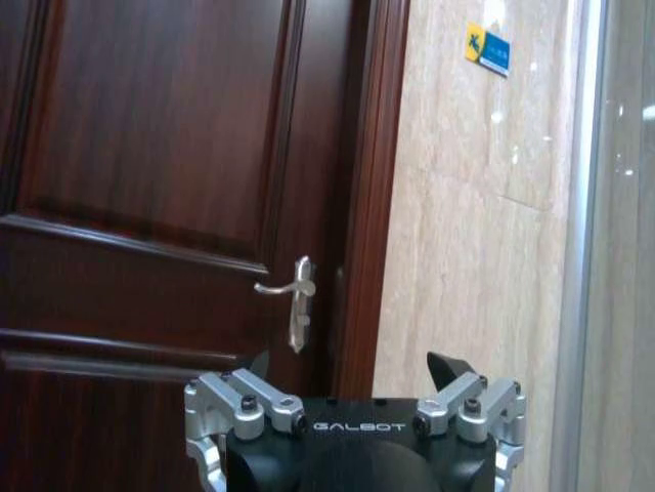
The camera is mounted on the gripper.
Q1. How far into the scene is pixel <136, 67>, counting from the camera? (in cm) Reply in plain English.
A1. The distance from the camera to pixel <136, 67> is 60.0 cm.

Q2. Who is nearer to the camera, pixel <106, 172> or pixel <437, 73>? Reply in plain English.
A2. Looking at pixel <106, 172> and pixel <437, 73>, the camera sits closer to pixel <106, 172>.

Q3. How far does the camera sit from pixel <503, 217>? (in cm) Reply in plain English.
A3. The image puts pixel <503, 217> at a depth of 73.6 cm.

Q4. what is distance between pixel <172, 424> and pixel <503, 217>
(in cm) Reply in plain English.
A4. A string stretched from pixel <172, 424> to pixel <503, 217> would measure 74.4 cm.

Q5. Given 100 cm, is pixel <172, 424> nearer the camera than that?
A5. yes

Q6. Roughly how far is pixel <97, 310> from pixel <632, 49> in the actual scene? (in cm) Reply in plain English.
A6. As the crow flies, pixel <97, 310> to pixel <632, 49> is 133.9 cm.

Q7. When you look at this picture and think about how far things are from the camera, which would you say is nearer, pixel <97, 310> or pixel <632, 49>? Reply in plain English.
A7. From the camera's viewpoint, the closer of pixel <97, 310> and pixel <632, 49> is pixel <97, 310>.

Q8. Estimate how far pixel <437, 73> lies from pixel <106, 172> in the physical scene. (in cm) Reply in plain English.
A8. The direct distance between pixel <106, 172> and pixel <437, 73> works out to 64.9 cm.

